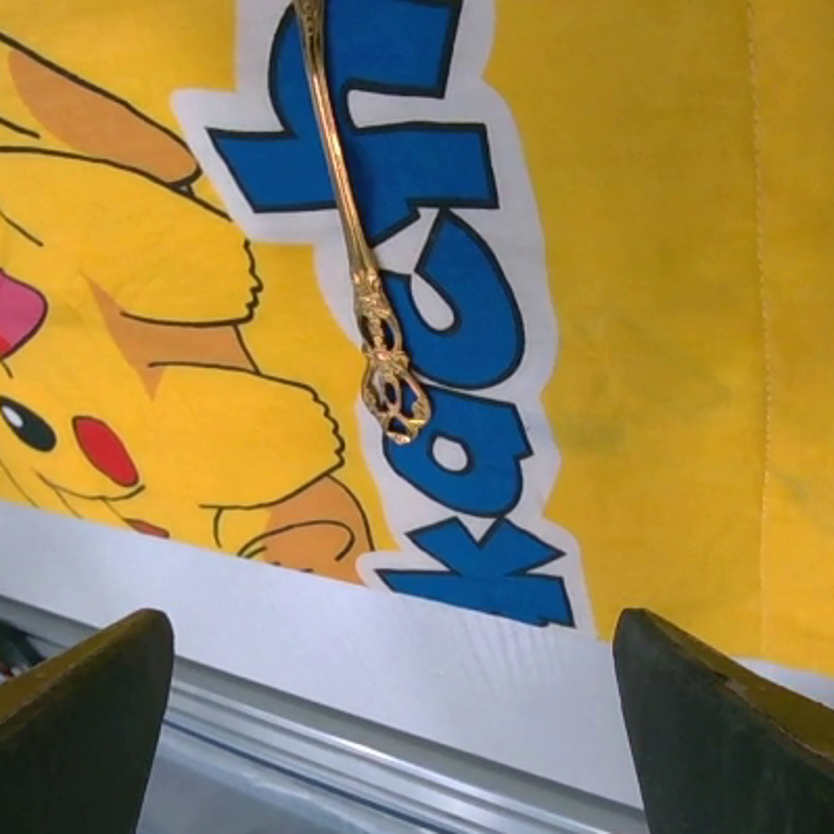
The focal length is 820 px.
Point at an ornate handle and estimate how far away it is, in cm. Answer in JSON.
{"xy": [354, 233], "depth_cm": 18.2}
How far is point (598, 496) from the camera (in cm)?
20.7
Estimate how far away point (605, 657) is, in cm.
25.7
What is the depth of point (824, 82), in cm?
12.2
